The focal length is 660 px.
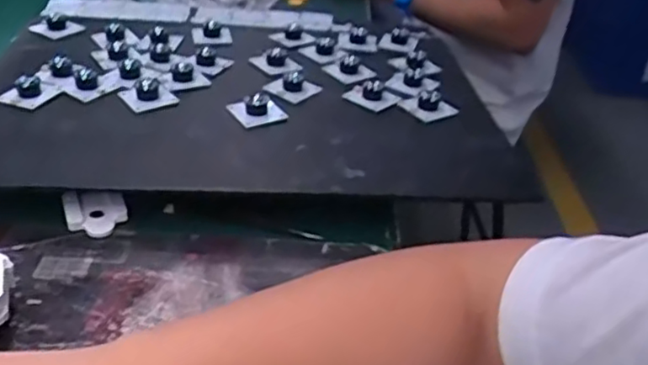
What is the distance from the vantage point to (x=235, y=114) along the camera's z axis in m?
0.597

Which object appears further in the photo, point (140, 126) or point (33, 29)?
point (33, 29)

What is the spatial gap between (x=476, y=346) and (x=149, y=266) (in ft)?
0.829

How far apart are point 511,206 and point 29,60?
0.517m

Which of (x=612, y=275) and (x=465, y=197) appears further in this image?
(x=465, y=197)

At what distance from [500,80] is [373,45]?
0.416m

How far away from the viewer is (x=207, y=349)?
30.3 cm

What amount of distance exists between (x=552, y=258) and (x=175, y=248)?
0.942ft

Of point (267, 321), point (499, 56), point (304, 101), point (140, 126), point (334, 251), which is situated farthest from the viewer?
point (499, 56)

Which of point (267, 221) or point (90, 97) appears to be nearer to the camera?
point (267, 221)

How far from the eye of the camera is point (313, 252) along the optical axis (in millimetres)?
497

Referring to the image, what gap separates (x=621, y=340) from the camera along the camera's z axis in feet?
0.869

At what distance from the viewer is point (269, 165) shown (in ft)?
1.761

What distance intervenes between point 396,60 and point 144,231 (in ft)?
1.242

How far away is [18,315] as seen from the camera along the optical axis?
1.383 ft

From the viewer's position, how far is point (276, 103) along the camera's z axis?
0.621m

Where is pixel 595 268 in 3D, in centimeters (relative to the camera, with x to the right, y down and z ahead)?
(11.9, 3.8, 28.8)

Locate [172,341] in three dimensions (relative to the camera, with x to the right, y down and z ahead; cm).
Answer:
(-7.0, 7.4, 30.5)

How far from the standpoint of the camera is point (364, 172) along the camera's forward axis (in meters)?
0.530

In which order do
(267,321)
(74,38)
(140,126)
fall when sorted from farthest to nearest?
(74,38) → (140,126) → (267,321)

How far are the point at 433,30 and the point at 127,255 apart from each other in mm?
676

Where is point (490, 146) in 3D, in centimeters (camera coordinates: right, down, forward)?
(14.6, -3.1, 57.4)

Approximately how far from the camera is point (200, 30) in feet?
2.483
